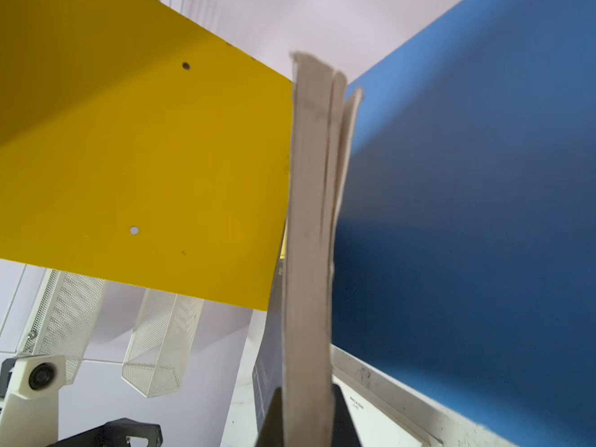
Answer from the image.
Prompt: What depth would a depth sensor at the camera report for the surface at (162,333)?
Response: around 62.2 cm

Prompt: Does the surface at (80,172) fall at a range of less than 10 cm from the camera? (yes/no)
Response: no

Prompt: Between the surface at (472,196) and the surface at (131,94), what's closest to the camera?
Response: the surface at (472,196)

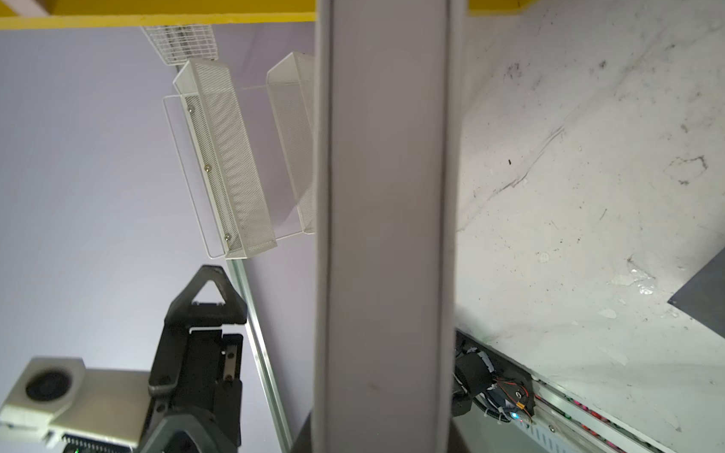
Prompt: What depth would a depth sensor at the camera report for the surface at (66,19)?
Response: around 18.0 cm

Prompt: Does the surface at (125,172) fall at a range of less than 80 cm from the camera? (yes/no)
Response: yes

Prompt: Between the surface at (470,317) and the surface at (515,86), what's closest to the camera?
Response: the surface at (515,86)

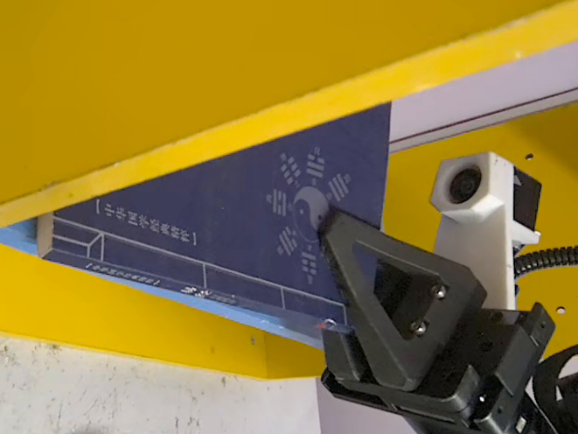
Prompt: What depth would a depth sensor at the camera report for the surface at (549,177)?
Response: around 59.4 cm

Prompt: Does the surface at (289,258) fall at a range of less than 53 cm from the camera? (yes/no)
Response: yes

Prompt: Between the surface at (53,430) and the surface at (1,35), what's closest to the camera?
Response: the surface at (1,35)

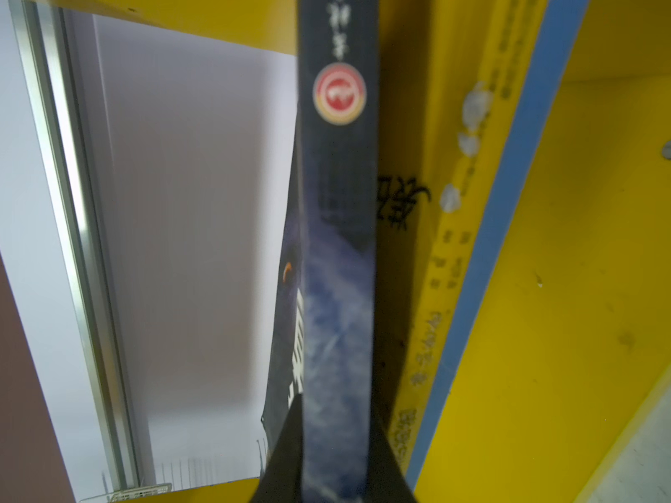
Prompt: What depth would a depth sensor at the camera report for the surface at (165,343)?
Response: around 39.6 cm

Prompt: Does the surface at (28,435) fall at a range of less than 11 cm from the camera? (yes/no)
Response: no

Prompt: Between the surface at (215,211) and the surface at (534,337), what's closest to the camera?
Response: the surface at (534,337)

